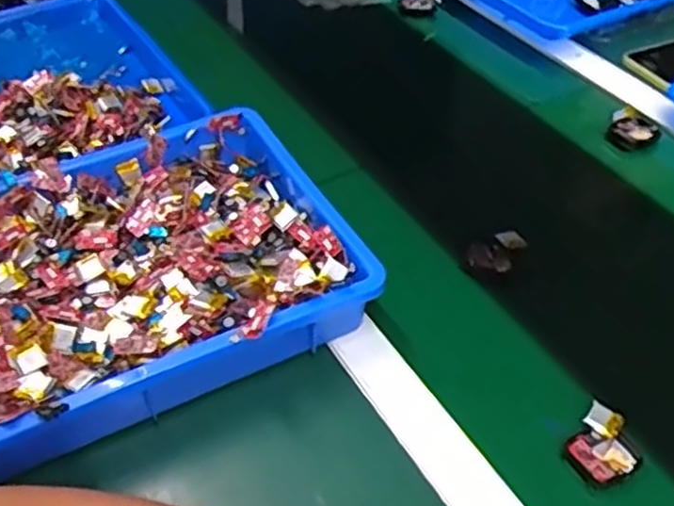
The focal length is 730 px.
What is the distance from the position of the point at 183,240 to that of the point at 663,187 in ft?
1.549

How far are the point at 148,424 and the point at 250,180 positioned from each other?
226 mm

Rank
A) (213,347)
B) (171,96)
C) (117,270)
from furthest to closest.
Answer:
(171,96) → (117,270) → (213,347)

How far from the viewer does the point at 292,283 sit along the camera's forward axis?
526mm

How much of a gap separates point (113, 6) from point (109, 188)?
35.2cm

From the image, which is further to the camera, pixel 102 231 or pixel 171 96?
pixel 171 96

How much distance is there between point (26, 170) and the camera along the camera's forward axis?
0.581 metres

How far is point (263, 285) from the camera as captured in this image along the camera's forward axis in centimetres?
52.3

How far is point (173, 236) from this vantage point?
0.569 metres

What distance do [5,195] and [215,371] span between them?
23.7 centimetres

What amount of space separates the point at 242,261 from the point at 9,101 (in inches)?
13.36

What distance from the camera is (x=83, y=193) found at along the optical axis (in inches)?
23.19

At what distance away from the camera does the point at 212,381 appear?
19.71 inches

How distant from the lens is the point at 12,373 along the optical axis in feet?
1.499

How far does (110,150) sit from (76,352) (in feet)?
0.657

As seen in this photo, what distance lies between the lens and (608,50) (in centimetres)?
86.6

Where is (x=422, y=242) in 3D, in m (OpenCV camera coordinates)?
(0.079, -0.010, 0.688)

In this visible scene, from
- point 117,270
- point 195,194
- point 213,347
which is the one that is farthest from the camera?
point 195,194

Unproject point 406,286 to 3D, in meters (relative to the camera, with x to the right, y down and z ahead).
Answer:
(0.065, 0.032, 0.696)

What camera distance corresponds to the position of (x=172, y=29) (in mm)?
1415

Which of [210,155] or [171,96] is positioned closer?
[210,155]

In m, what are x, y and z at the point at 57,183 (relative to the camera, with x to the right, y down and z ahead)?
(-0.227, -0.057, 0.580)
